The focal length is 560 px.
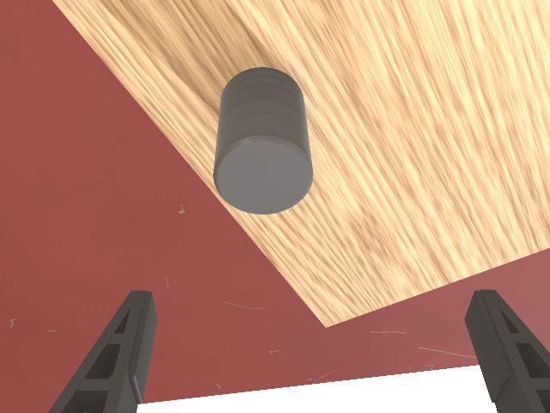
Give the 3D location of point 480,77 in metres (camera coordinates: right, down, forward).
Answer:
(0.065, -0.041, 0.179)

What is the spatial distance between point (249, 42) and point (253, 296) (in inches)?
4.63

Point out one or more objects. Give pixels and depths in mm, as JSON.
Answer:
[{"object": "cylinder", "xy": [262, 143], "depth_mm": 145}]

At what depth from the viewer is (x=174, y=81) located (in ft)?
0.582

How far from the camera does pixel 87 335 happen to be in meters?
0.262

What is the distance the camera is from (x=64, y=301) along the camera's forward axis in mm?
246

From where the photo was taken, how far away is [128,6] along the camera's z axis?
162mm

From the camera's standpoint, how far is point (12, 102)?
0.182 m

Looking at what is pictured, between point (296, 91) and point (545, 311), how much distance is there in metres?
0.167

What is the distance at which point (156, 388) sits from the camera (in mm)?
293

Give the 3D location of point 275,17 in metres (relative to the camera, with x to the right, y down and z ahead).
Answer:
(0.000, -0.055, 0.165)

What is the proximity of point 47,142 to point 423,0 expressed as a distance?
0.130m

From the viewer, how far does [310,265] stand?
23.4cm

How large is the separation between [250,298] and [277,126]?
0.117m

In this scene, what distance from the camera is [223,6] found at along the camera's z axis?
0.162 m
